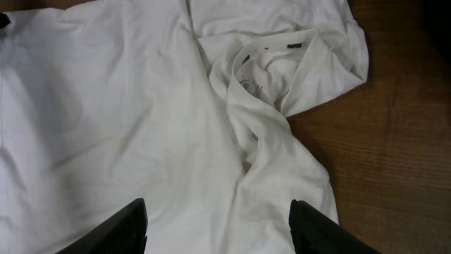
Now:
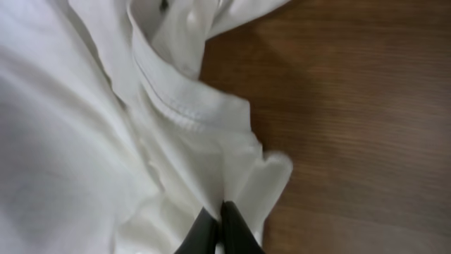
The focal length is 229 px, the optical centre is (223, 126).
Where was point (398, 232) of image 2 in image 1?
[351, 206]
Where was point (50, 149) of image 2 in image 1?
[119, 150]
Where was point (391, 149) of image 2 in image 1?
[339, 145]
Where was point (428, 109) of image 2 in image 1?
[359, 118]
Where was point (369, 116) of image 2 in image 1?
[322, 123]
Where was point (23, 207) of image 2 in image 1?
[96, 190]
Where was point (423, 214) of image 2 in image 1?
[366, 192]
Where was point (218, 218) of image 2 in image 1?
on the gripper
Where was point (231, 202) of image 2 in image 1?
on the gripper
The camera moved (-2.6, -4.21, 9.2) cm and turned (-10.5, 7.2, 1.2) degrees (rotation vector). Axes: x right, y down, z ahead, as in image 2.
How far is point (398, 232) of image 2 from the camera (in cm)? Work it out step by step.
Same point in image 1: (351, 206)
Lens distortion: small
Corrected for the turn = (351, 206) rotated by (10.5, -7.2, -1.2) degrees = (312, 156)
Disparity in x = 312 − 398 = -86 px
Pixels from centre = 312 − 223 = 89 px
Depth = (focal length × move right − pixels from centre × move ahead) / disparity = (229 × (-2.6) − 89 × 9.2) / (-86) = (-595.4 − 818.8) / (-86) = -1414.2 / (-86) = 16.4 cm
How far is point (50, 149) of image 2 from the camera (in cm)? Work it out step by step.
Same point in image 1: (119, 150)
Lens distortion: small
Corrected for the turn = (119, 150) rotated by (10.5, -7.2, -1.2) degrees = (82, 111)
Disparity in y = 111 − 149 = -38 px
Pixels from centre = 111 − 126 = -15 px
Depth = (focal length × move down − pixels from centre × move ahead) / disparity = (229 × (-4.21) − (-15) × 9.2) / (-38) = (-964.09 − (-138)) / (-38) = -826.09 / (-38) = 21.7 cm
